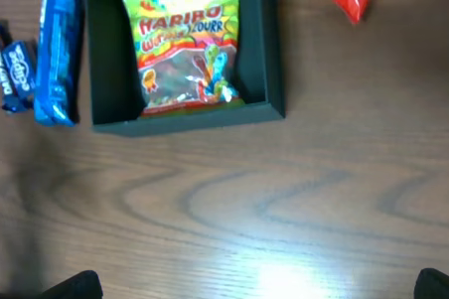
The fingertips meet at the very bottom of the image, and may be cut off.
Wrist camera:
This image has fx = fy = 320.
> Before grasping, in my camera's picture, do I need to go up or down to point straight at the blue packet at 61,53? Reply in plain English.
That's a move up.
> sideways move needed to align with the blue packet at 61,53? Round it. Reply in plain English.
Roughly 10 in to the left for the blue packet at 61,53.
> Along the direction of approach, how far does the blue packet at 61,53 lie ahead of the tips? Round it. Reply in plain English.
Around 14 in to go.
